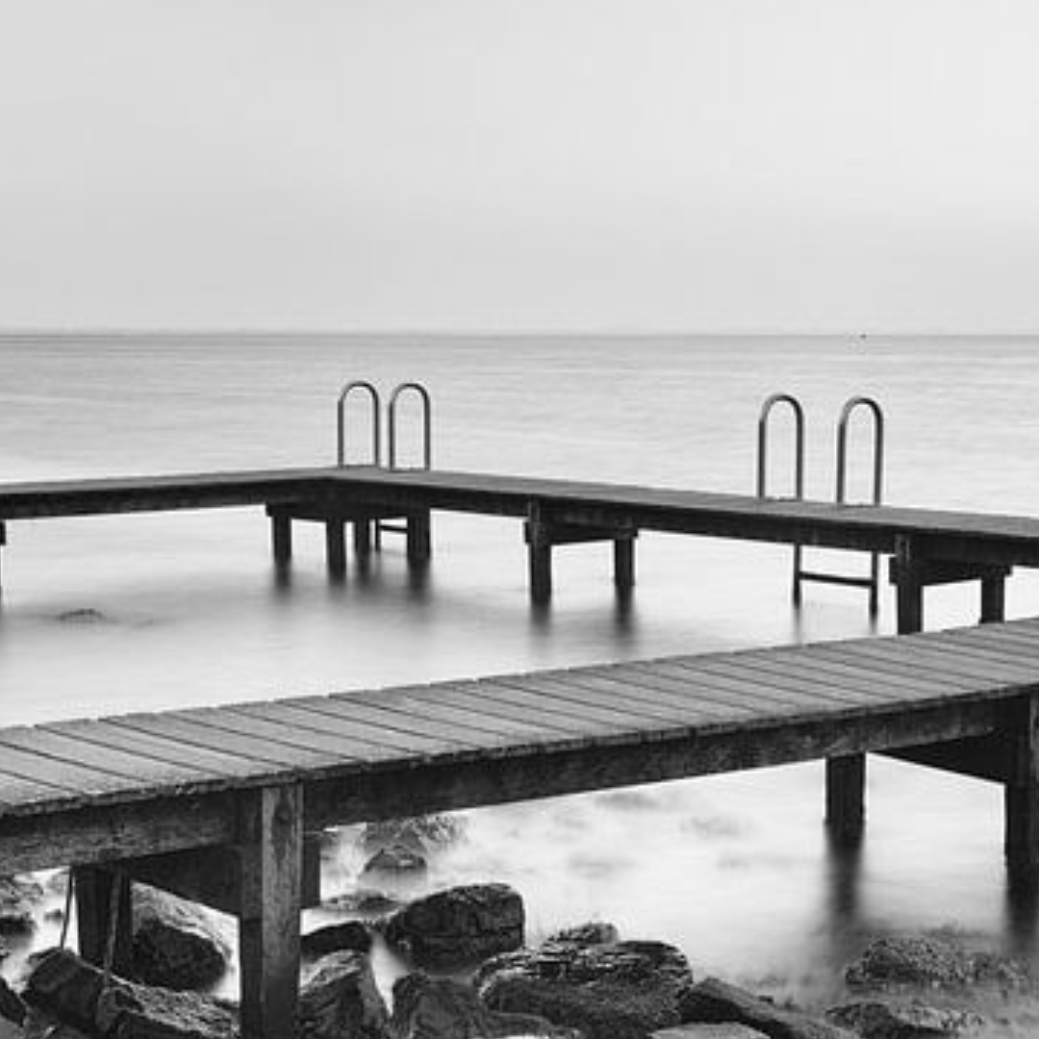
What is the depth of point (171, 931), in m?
6.160
